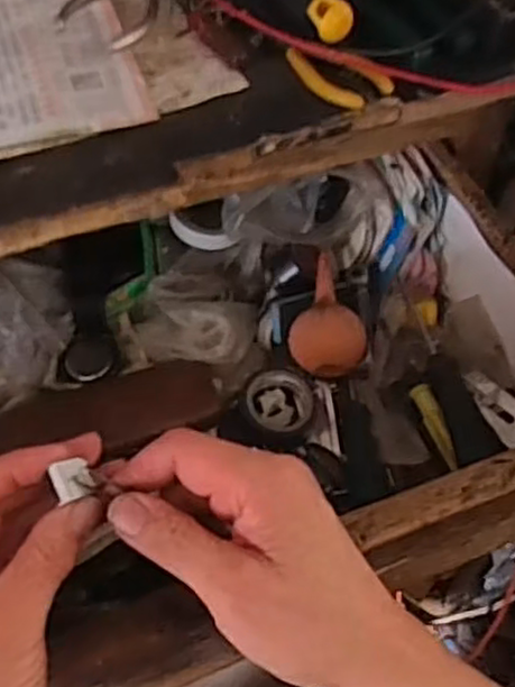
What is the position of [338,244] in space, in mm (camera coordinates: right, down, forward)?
(61, -76, 595)

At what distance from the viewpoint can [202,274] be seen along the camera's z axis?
580 mm

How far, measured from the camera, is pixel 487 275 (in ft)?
1.72

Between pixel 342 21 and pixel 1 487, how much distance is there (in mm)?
310

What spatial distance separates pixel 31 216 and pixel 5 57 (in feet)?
0.42

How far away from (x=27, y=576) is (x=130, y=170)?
211mm

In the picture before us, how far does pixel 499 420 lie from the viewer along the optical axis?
512mm

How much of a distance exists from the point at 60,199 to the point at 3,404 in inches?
6.20

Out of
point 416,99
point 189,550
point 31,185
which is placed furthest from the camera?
point 416,99

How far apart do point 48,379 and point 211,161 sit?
7.66 inches

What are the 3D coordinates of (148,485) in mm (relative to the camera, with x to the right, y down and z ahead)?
(-46, 60, 334)

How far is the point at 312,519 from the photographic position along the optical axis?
1.035 ft

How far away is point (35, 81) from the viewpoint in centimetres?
44.7

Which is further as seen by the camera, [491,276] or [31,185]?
[491,276]

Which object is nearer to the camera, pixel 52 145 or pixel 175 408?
pixel 52 145

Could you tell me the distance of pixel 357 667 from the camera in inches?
12.03

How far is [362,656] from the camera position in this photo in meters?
0.31

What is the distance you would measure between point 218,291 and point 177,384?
0.323 ft

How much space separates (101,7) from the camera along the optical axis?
480 mm

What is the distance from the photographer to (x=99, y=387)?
0.51 m

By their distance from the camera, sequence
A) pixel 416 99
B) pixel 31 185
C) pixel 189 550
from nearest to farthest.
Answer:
pixel 189 550 < pixel 31 185 < pixel 416 99

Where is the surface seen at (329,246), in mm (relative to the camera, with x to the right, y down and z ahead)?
(53, -72, 583)

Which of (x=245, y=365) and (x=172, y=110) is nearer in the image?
(x=172, y=110)
